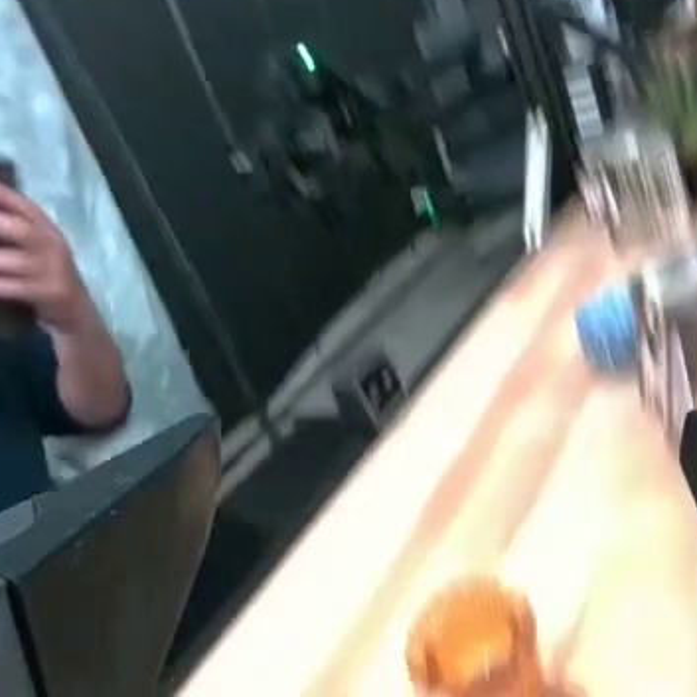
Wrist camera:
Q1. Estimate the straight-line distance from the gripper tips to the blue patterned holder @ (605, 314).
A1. approx. 35.1 cm

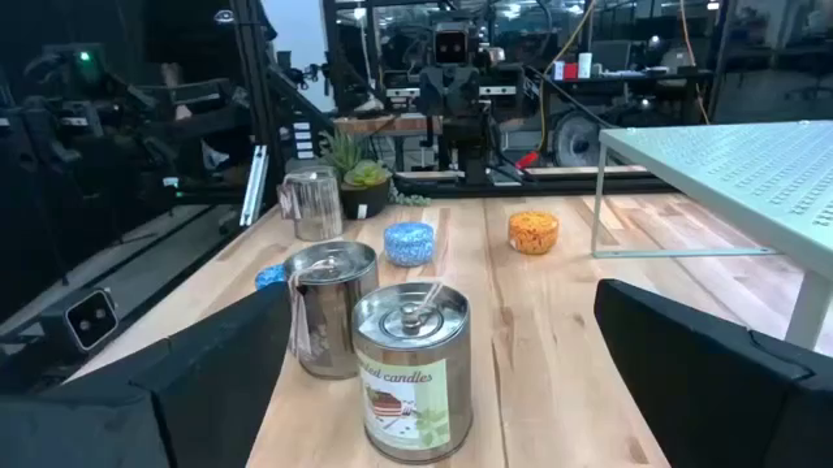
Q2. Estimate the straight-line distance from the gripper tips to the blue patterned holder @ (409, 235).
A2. approx. 39.8 cm

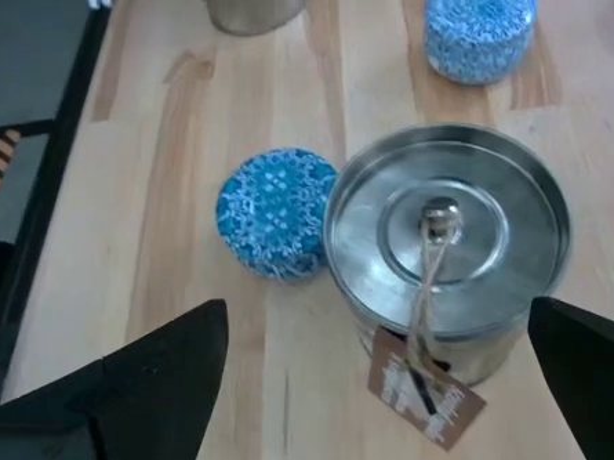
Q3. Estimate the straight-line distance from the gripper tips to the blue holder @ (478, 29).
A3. approx. 19.7 cm

